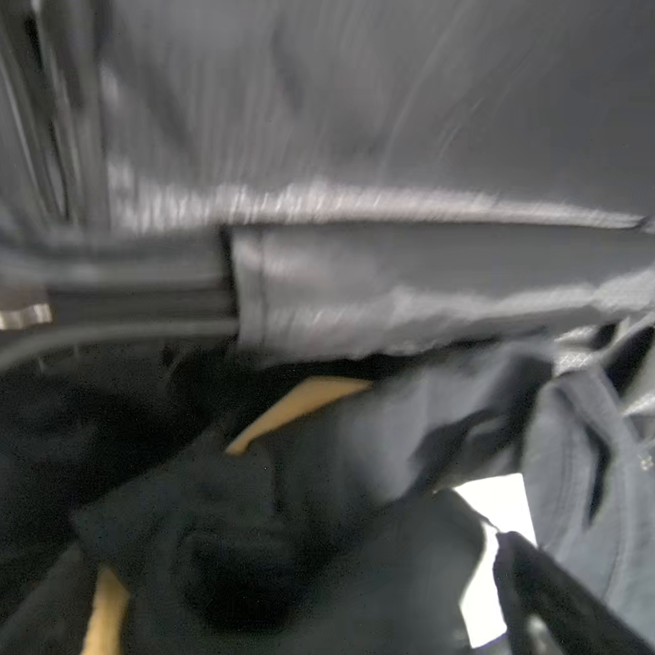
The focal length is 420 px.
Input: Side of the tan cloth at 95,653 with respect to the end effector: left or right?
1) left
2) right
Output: 1
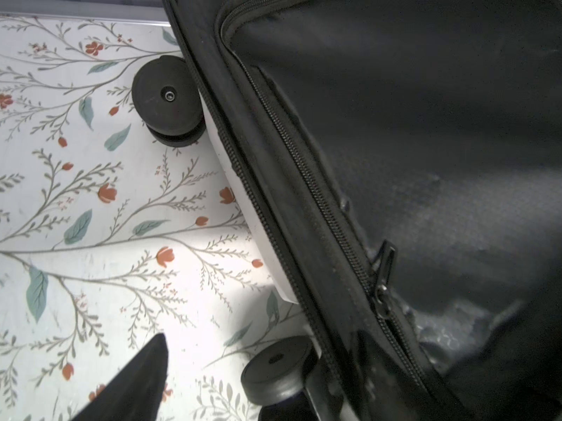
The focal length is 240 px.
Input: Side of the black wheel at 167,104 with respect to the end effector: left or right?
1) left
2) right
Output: 1
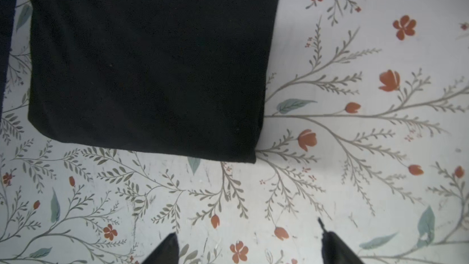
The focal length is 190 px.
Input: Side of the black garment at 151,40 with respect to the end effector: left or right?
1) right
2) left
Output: 2
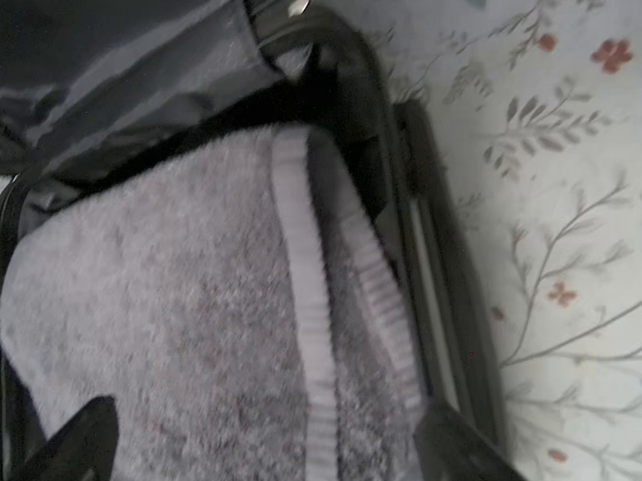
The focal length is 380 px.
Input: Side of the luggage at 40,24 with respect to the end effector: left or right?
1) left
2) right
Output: 1
